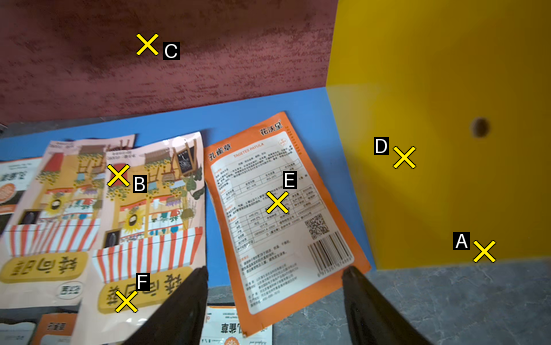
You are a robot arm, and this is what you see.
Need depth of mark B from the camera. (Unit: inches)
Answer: approx. 8.7 inches
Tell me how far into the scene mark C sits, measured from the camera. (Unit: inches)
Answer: approx. 14.0 inches
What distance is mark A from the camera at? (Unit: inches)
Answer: approx. 2.7 inches
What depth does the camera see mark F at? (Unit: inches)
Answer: approx. 6.5 inches
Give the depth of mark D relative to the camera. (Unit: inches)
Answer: approx. 4.2 inches
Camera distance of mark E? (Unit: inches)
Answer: approx. 7.4 inches
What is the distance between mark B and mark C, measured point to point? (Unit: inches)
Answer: approx. 10.3 inches
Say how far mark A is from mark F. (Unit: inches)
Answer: approx. 9.2 inches
